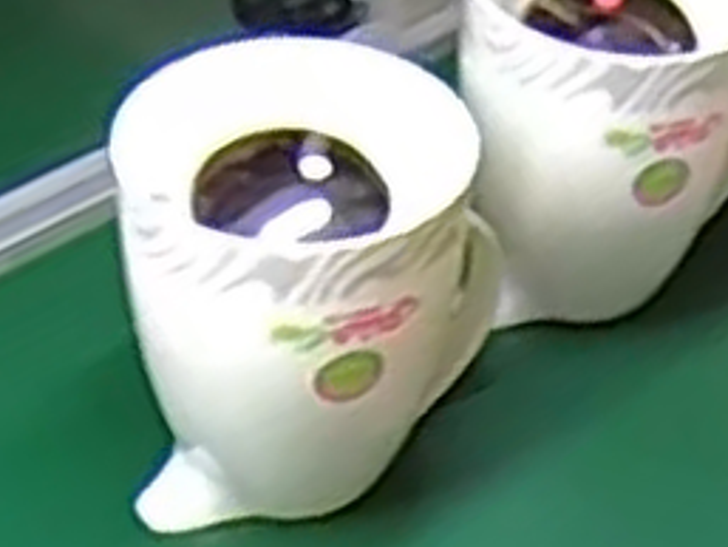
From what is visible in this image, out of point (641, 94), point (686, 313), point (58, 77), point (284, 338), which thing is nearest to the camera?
point (284, 338)

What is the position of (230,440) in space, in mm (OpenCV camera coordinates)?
(-59, 75, 832)

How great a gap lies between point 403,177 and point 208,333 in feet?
0.363

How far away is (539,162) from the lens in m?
0.883

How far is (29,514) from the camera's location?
0.875 metres

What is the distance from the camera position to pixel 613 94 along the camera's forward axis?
84.2cm

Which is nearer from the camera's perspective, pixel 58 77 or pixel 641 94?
pixel 641 94

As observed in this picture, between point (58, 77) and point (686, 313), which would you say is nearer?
point (686, 313)

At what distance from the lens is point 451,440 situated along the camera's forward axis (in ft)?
3.012

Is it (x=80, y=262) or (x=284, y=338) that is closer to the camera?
(x=284, y=338)

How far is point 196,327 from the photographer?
2.535 feet

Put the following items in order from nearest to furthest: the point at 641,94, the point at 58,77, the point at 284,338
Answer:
the point at 284,338
the point at 641,94
the point at 58,77

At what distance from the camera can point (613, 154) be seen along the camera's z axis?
0.866m

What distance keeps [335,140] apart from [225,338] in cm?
10.7

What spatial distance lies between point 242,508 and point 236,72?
0.687 ft

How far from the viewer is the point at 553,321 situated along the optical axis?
0.969 meters

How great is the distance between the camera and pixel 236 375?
0.786 m

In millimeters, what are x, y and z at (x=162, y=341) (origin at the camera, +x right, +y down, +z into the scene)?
(-86, 29, 798)

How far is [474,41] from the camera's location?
0.881m

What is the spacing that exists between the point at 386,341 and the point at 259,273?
0.073m

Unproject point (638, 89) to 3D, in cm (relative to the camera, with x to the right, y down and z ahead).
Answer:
(12.8, -8.7, 84.1)

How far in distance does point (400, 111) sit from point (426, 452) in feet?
0.643

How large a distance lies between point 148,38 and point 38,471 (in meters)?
0.428
